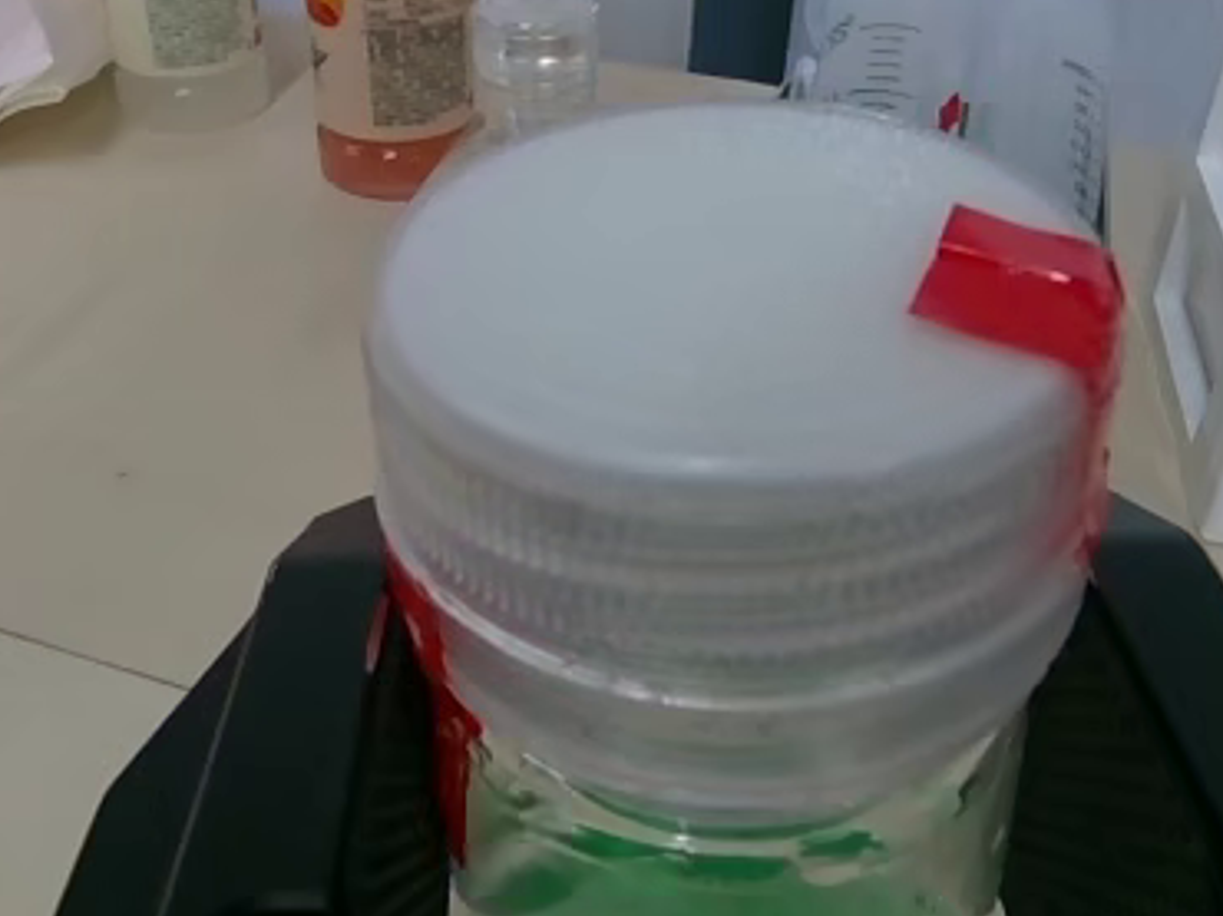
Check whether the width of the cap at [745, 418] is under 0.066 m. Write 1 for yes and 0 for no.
1
